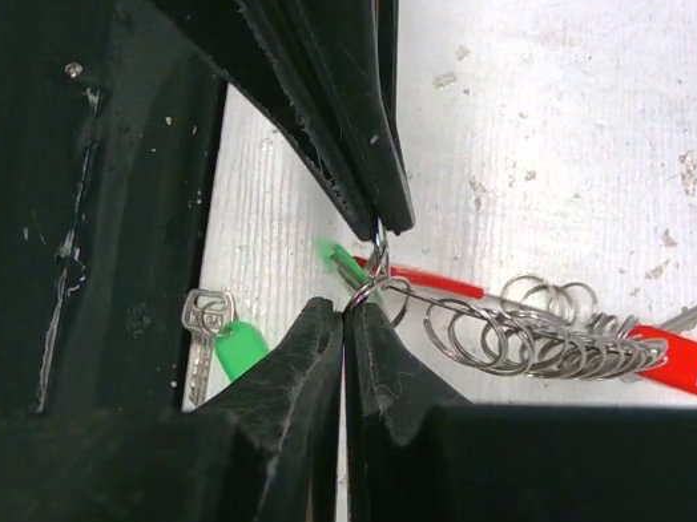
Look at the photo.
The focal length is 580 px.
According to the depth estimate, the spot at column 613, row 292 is 26.0 cm from the camera.
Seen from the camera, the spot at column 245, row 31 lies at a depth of 10.3 cm.
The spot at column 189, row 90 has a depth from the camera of 29.0 cm.
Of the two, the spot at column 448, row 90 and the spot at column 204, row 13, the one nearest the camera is the spot at column 204, row 13.
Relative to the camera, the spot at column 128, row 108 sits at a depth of 29.1 cm.
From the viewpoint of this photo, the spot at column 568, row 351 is 25.7 cm away.
